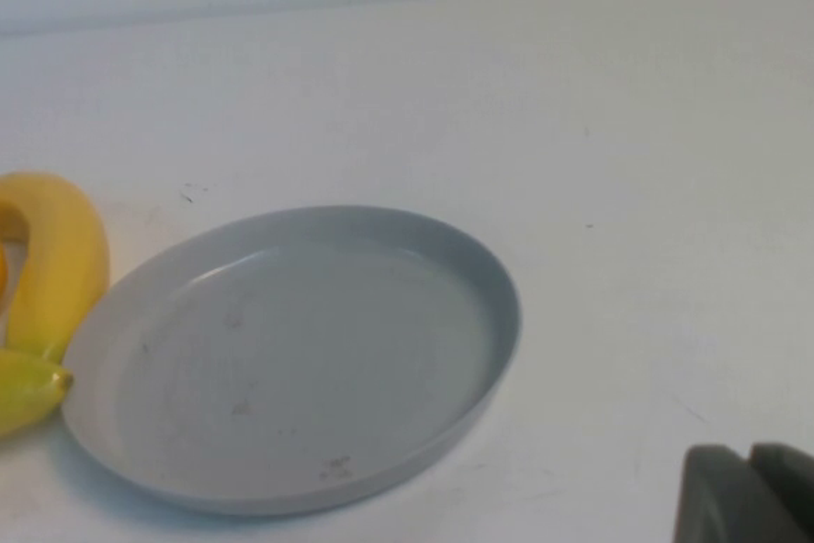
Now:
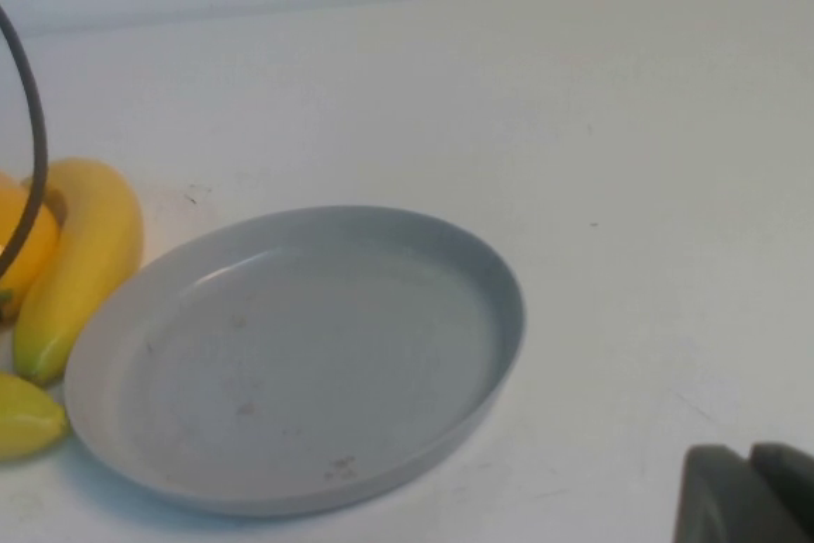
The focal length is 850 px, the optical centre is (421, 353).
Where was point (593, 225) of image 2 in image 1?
[589, 226]
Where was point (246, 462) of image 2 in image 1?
[241, 462]
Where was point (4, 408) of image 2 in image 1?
out of view
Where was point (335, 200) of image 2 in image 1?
[330, 200]
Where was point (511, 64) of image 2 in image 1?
[506, 65]
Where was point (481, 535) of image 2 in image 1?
[477, 535]
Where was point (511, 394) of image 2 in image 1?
[506, 394]
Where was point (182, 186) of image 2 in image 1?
[176, 186]
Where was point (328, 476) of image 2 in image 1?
[323, 476]
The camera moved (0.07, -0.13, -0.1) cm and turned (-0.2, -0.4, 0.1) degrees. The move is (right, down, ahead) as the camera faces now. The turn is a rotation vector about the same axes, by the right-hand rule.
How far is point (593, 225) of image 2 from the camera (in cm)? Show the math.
In image 1: (589, 226)
Lens distortion: small
Corrected for the turn = (589, 226) rotated by (0.2, 0.4, -0.1) degrees = (595, 222)
Parallax in y = 222 − 225 = -3 px, too small to triangulate
Estimated depth ≈ 42.4 cm
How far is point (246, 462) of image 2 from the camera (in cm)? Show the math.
In image 1: (241, 462)
Lens distortion: small
Corrected for the turn = (241, 462) rotated by (0.2, 0.4, -0.1) degrees = (247, 459)
Parallax in y = 459 − 462 = -3 px, too small to triangulate
Estimated depth ≈ 32.0 cm
